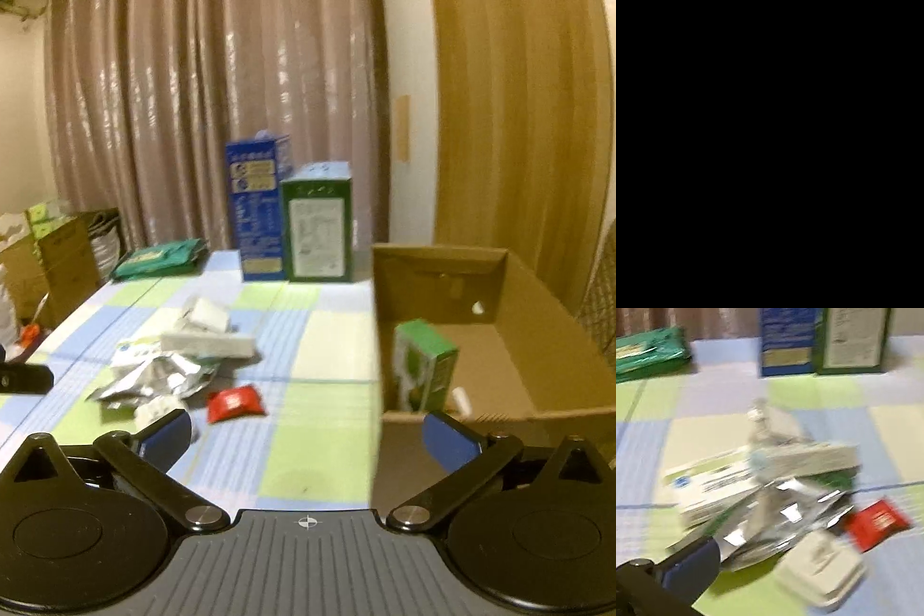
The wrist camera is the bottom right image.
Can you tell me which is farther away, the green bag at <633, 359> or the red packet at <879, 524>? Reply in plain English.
The green bag lies farther out.

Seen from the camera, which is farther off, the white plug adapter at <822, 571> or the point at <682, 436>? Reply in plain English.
The point at <682, 436>.

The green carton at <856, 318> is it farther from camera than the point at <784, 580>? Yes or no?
yes

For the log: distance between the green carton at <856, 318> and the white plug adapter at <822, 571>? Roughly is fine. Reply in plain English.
~17 in

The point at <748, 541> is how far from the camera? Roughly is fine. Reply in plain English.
That's 13 in.

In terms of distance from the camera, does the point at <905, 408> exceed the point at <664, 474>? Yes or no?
yes

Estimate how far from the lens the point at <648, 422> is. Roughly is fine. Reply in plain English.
It's roughly 21 in from the lens.

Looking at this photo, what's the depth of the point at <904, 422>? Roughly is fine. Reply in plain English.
The depth is 21 in.

